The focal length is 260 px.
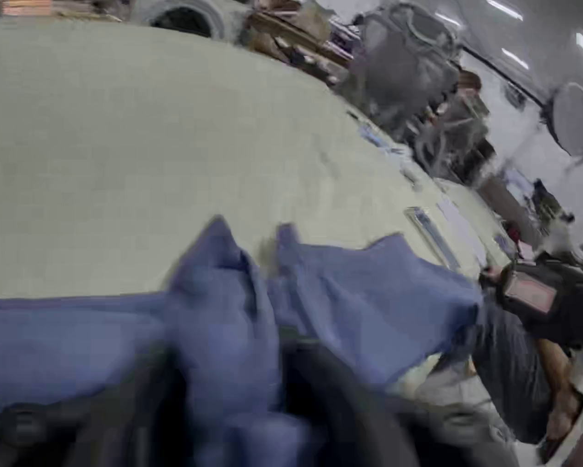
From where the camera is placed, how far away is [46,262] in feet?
0.341

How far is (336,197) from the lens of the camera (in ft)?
1.125

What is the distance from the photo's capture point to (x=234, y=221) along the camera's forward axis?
0.214 meters

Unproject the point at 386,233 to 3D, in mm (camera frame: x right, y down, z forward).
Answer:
(134, 2, 357)

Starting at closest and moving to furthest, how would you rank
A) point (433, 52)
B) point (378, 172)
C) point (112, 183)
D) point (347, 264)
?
point (112, 183) → point (347, 264) → point (378, 172) → point (433, 52)

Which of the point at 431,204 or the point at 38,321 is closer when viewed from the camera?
the point at 38,321

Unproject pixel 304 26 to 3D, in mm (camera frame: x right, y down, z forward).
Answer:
(139, -1204, 1233)

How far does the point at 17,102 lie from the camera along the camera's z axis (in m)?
0.141

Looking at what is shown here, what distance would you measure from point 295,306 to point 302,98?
641 mm

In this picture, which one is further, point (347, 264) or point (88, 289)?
point (347, 264)

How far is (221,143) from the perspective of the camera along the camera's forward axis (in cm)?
28.2

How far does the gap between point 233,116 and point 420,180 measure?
22.30 inches

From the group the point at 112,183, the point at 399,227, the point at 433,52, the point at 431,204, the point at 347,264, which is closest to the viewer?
the point at 112,183

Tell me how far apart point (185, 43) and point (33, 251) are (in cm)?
76.6

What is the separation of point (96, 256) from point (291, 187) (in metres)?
0.220

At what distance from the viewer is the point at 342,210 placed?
0.329m

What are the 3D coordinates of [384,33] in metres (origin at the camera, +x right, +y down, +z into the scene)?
(0.574, -1.054, 1.117)

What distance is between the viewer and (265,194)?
264 mm

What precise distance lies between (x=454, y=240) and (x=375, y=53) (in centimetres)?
123.5

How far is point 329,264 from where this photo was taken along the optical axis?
217mm

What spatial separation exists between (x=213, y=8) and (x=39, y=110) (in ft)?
4.026

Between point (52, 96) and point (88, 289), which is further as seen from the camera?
point (52, 96)

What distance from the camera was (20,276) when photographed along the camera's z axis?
0.089 meters
